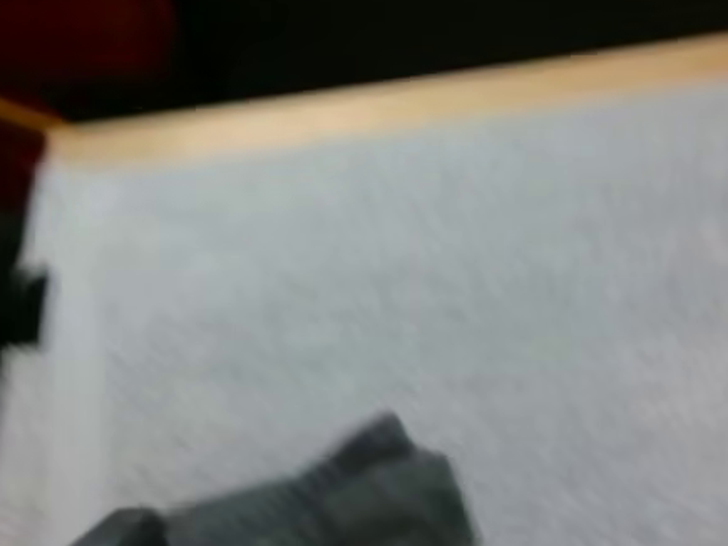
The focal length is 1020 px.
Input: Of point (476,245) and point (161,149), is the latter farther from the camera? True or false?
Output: true
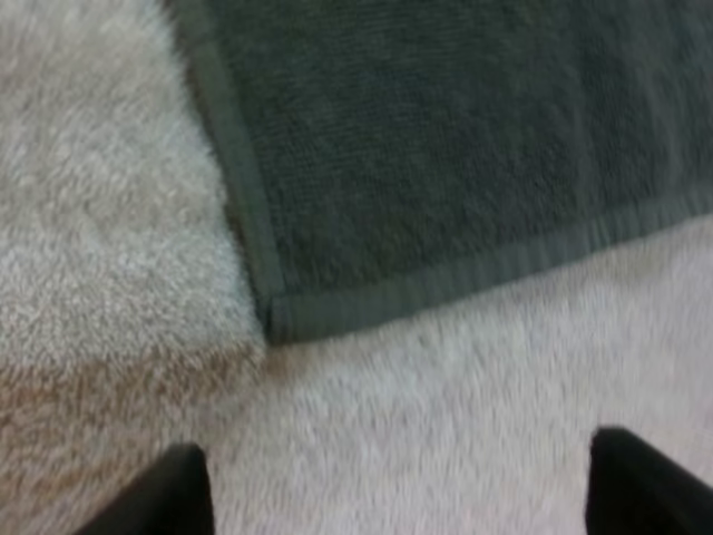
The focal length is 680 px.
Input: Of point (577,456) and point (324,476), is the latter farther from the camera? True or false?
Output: false
